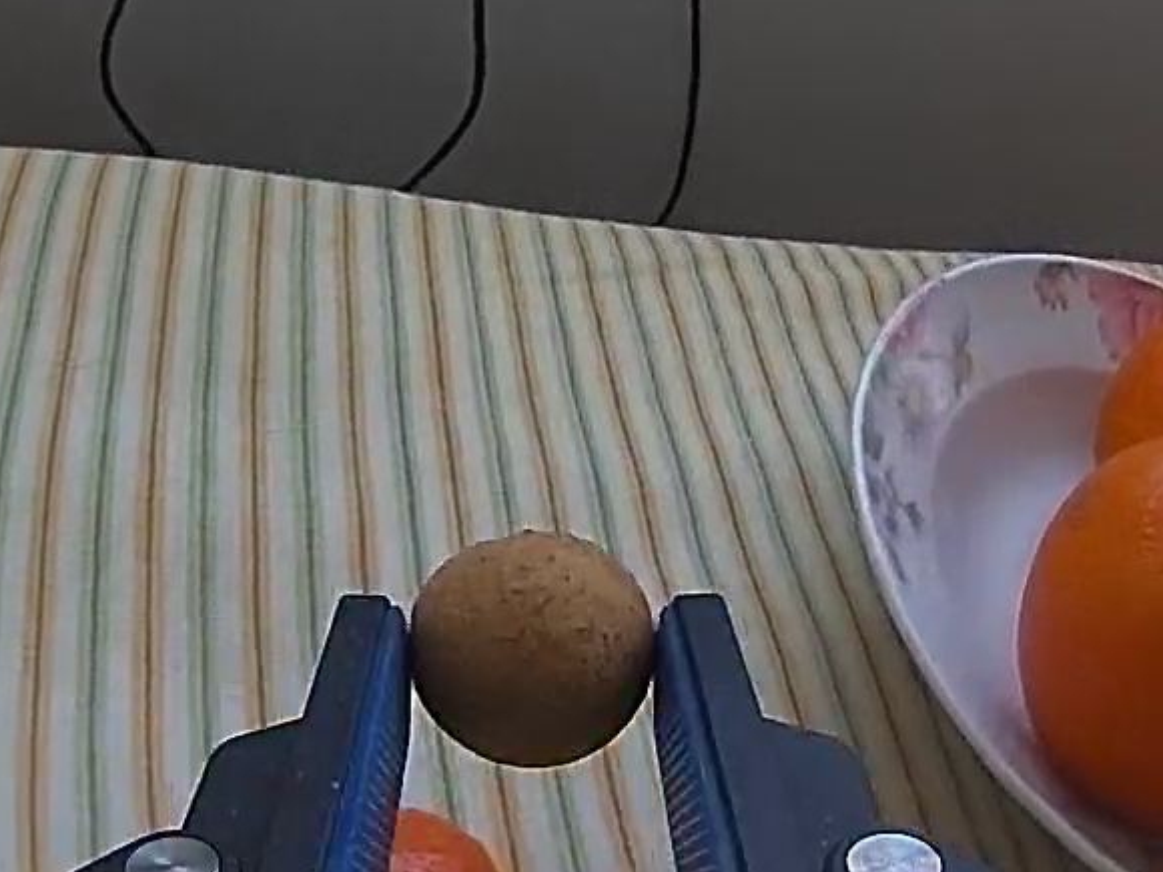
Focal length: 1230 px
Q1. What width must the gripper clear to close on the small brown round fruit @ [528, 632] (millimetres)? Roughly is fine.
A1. 23

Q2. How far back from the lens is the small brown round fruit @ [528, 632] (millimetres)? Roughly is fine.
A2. 112

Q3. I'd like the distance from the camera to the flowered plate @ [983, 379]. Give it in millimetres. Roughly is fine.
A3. 257

